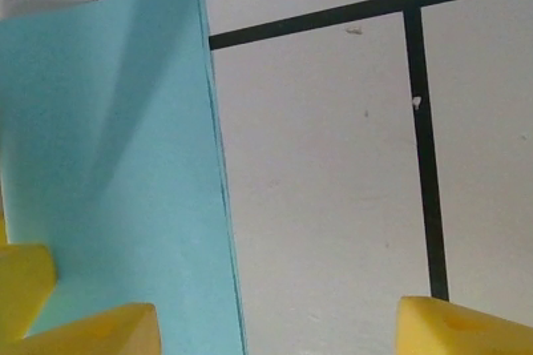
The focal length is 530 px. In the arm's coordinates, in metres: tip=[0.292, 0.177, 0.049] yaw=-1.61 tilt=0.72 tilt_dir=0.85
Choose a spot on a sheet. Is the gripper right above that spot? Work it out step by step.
Sheet: at (118, 182)
Going straight down, the gripper lands at: (366, 271)
Offset right in the image ≈ -0.086 m
Offset up in the image ≈ 0.017 m
Image right, in the arm's axes = (cos(yaw), sin(yaw)) = (cos(-1.61), sin(-1.61)) = (-0.039, -0.999)
Image up, in the arm's axes = (-sin(yaw), cos(yaw)) = (0.999, -0.039)
Move = offset right * image right + offset up * image up = -0.086 * (-0.039, -0.999) + 0.017 * (0.999, -0.039) = (0.020, 0.085) m
New position = tip + move = (0.292, 0.177) + (0.020, 0.085) = (0.312, 0.262) m
Distance to move = sqrt(0.020^2 + 0.085^2) = 0.087 m
Lined up (within 0.02 m)? 0.087 >= 0.02, so no
